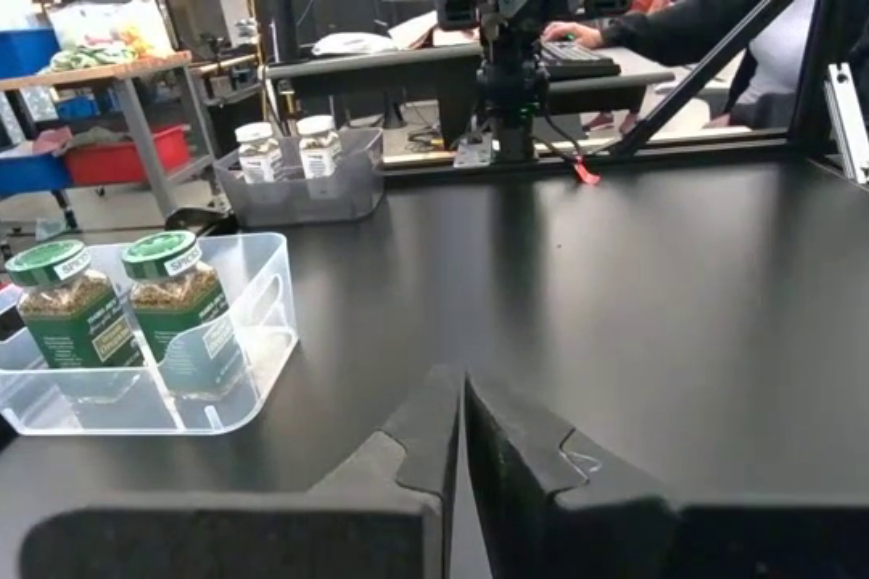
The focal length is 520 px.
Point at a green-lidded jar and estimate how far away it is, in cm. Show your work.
Position in the image: (177, 298)
Opposite edges: (154, 235), (215, 399)
Size in pixels = √((215 − 154)² + (399 − 235)²) = 175 px
Physical size ≈ 10.8 cm
Distance from the camera = focal length × physical size ÷ size in pixels = 520 × 10.8 ÷ 175 = 32.1 cm
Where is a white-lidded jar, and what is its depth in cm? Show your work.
Position in the image: (259, 155)
Opposite edges: (238, 157), (280, 148)
Size in pixels = √((280 − 238)² + (157 − 148)²) = 43 px
Physical size ≈ 5.5 cm
Distance from the camera = focal length × physical size ÷ size in pixels = 520 × 5.5 ÷ 43 = 66.5 cm
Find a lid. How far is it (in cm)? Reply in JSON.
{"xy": [57, 259], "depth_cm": 31.8}
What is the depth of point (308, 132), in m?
0.645
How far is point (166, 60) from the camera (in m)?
2.877
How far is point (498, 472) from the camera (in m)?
0.077
